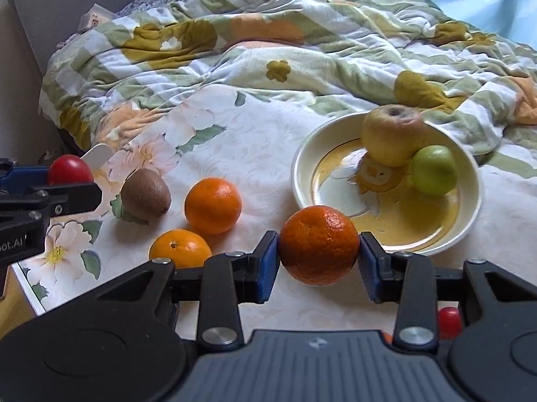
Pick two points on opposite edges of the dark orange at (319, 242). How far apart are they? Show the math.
True size ≈ 3.2 cm
Opposite edges: (297, 279), (339, 211)
Apparent size = √((339 - 297)² + (279 - 211)²) = 80 px
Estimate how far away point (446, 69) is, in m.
0.878
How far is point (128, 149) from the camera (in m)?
0.395
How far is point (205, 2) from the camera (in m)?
1.049
